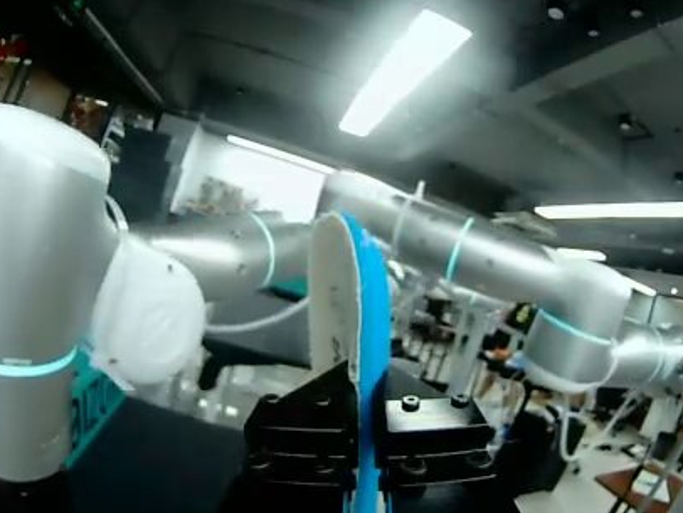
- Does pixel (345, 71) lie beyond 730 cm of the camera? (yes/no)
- no
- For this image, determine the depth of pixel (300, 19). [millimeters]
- 2438 mm
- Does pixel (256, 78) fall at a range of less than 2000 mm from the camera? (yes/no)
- no
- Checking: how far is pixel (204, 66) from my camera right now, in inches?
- 147 in
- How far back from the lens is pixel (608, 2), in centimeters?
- 117 cm
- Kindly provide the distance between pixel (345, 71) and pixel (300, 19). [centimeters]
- 75 cm
